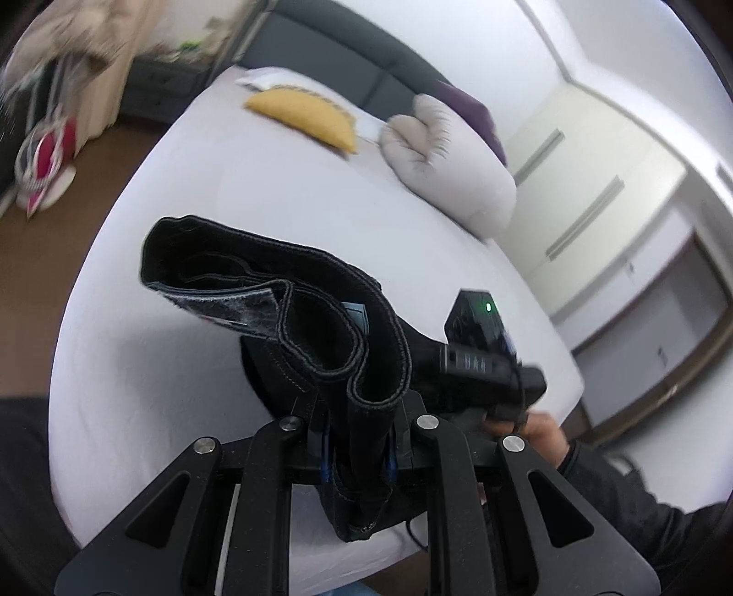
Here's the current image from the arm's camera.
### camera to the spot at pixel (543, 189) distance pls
Around 2.097 metres

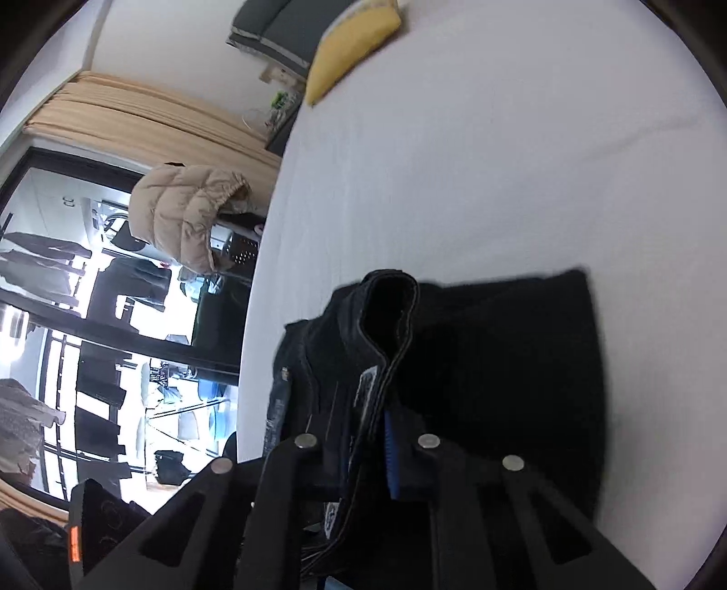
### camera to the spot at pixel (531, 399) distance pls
Around 0.116 metres

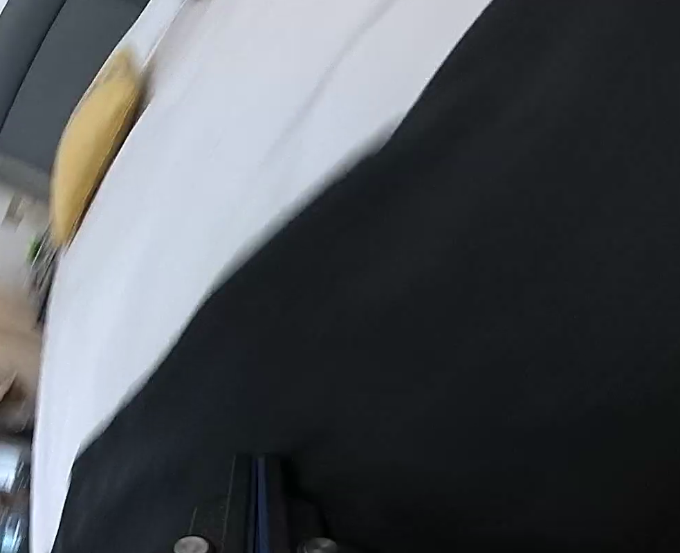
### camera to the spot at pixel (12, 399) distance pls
Around 1.095 metres

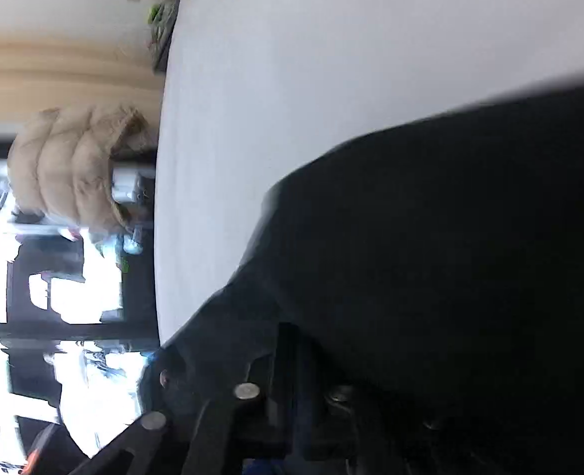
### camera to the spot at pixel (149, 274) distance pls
Around 1.378 metres

